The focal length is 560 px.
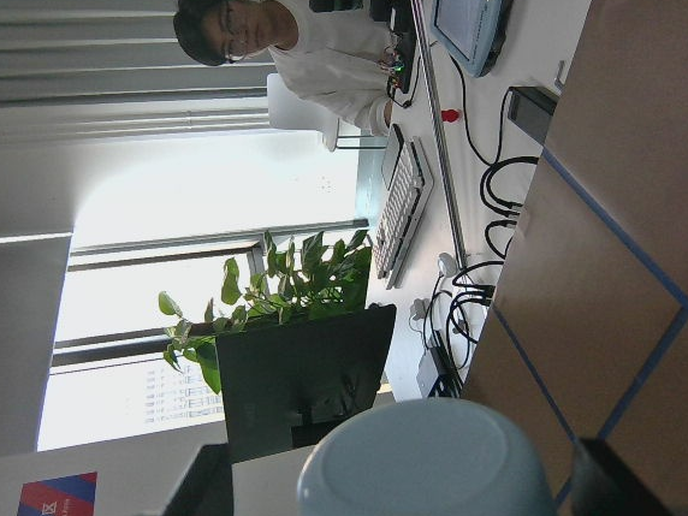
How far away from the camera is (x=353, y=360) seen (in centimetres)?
105.6

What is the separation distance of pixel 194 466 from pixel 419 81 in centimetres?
107.7

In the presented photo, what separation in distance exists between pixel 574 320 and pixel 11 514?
2565 mm

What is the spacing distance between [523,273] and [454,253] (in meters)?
0.373

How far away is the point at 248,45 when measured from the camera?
1448 mm

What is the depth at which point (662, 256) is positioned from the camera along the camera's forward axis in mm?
459

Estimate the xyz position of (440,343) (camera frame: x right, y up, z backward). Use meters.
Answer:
(0.199, -0.176, -1.149)

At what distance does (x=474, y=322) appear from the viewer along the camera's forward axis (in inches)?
36.70

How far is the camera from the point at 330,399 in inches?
44.58

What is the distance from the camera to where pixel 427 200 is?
1.144 meters

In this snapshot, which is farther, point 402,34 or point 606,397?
point 402,34

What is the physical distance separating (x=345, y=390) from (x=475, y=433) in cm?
102.2

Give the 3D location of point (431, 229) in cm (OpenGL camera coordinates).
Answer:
(17.8, 5.9, -114.0)

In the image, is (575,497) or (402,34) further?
(402,34)

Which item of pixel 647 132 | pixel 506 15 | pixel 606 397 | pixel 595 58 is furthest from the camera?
pixel 506 15

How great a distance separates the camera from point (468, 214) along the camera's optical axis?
961 mm

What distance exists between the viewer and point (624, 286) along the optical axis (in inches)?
19.96

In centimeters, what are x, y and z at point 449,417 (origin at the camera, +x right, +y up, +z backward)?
(2.5, -3.8, -13.3)

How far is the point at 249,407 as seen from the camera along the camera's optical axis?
1078mm

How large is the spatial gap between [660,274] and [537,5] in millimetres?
418

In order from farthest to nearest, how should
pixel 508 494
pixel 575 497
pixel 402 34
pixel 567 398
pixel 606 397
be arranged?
1. pixel 402 34
2. pixel 567 398
3. pixel 606 397
4. pixel 575 497
5. pixel 508 494

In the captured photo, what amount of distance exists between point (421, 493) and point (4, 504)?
9.288ft

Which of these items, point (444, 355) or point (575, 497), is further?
point (444, 355)
